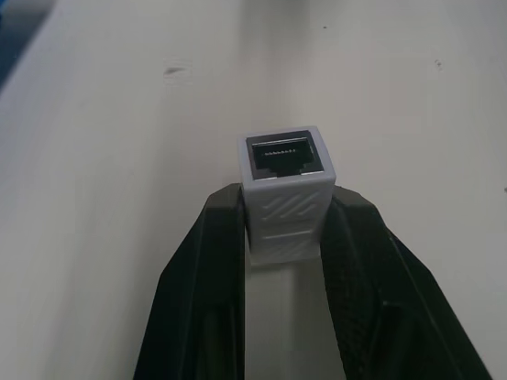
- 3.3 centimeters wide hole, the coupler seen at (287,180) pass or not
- yes
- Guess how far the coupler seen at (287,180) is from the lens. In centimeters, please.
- 8.0 centimeters
